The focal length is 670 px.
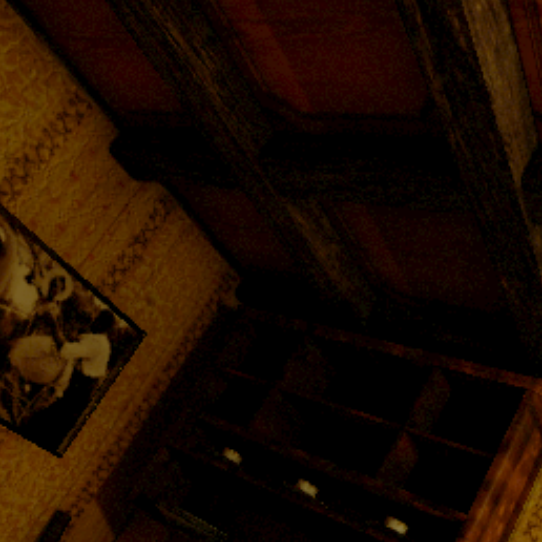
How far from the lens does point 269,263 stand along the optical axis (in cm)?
299

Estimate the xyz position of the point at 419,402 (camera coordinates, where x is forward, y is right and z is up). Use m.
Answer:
(2.20, 0.51, -0.45)

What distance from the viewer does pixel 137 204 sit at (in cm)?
279

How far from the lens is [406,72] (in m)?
1.68

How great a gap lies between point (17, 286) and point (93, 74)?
0.76 metres

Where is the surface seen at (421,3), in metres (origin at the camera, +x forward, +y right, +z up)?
(1.35, 0.29, 0.48)

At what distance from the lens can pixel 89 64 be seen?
2502mm

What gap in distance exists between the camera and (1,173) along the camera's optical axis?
2419mm

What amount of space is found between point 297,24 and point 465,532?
56.1 inches

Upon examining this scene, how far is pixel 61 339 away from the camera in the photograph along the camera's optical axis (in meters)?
2.61

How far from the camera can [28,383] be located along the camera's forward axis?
8.30 feet

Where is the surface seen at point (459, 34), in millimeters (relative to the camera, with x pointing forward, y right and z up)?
(1346, 365, 433)

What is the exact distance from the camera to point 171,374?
299cm

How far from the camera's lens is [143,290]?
2.85 meters
